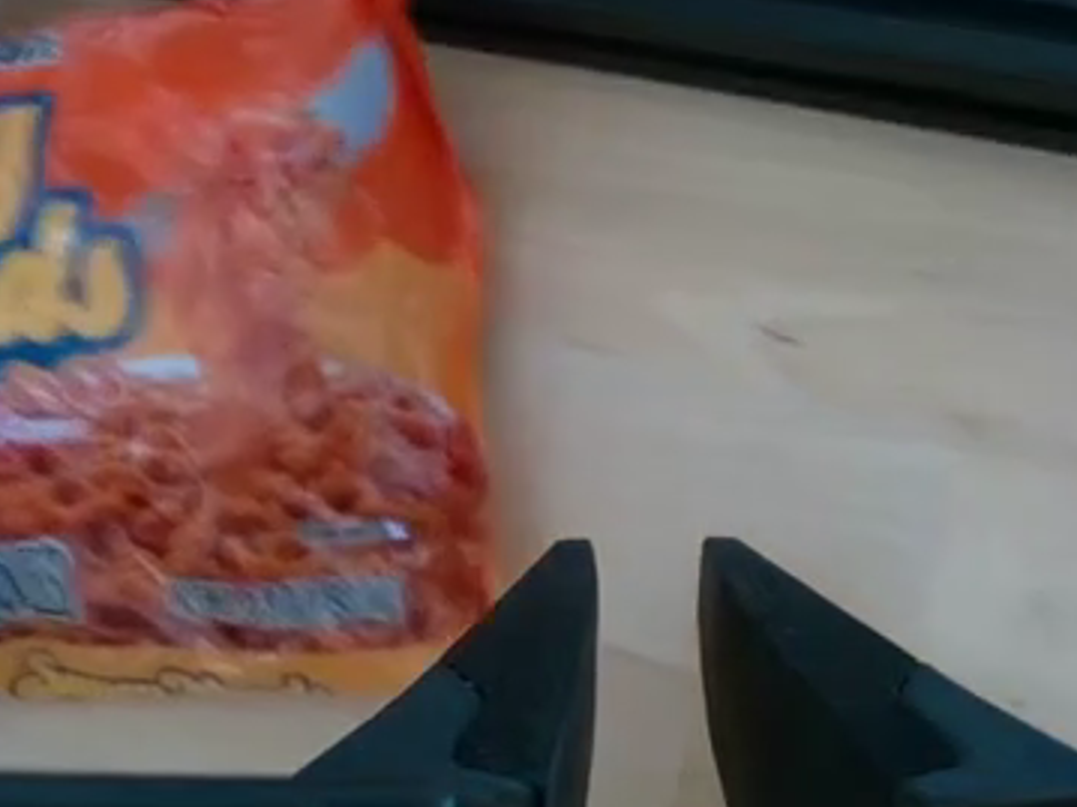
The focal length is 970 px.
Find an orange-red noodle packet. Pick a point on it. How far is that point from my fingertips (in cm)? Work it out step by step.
Where the fingertips would meet: pixel (641, 576), depth ≈ 11.0 cm
Orange-red noodle packet: pixel (64, 367), depth ≈ 14.3 cm
Ahead = object depth - fingertip depth = 14.3 - 11.0 = 3.3 cm
Right of the fingertips ≈ -8.2 cm
Down from the fingertips ≈ -2.5 cm
Straight-line distance = sqrt(ahead^2 + right^2 + down^2) = sqrt(3.3^2 + (-8.2)^2 + (-2.5)^2) = 9.2 cm
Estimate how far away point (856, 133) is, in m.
0.165
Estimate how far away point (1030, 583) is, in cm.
14.7
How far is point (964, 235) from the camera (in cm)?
15.9
